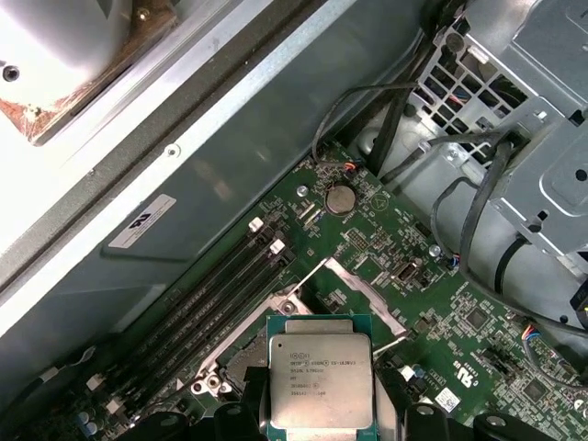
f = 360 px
Please tell me the depth of the point at column 194, row 65 as seen from the camera. Give it in cm. Digits only. 29.4
Please tell me the depth of the point at column 389, row 248 as seen from the camera. Give it in cm. Digits only. 25.3
Can you measure the point at column 366, row 356 to the point at column 199, row 216? Give it in cm. Digits only. 11.2
need distance the point at column 432, row 327 to the point at column 194, row 65
Give it in cm. Digits only. 27.0
Which object, the point at column 432, row 327 or the point at column 199, row 216, has more distance to the camera? point at column 432, row 327
I want the one farther from the camera, the point at column 215, row 32 or the point at column 366, row 356. point at column 215, row 32
Can you tell if the point at column 236, row 424 is more than 6.3 cm away from the camera? Yes.
Checking: how far is the point at column 236, row 424 from the point at column 389, row 248? Give it in cm. Digits only. 17.9
